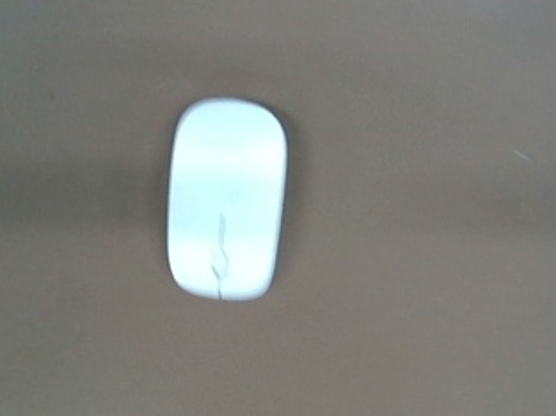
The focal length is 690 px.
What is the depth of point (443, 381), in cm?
42.2
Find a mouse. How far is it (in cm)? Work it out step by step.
Location: (230, 143)
Edge pixels: (214, 297), (236, 99)
Apparent size = sqrt((236 - 214)**2 + (297 - 99)**2) = 199 px
True size ~ 11.3 cm
Depth = focal length * true size / apparent size = 690 * 11.3 / 199 = 39.2 cm
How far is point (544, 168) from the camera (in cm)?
37.1
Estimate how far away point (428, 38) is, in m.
0.346
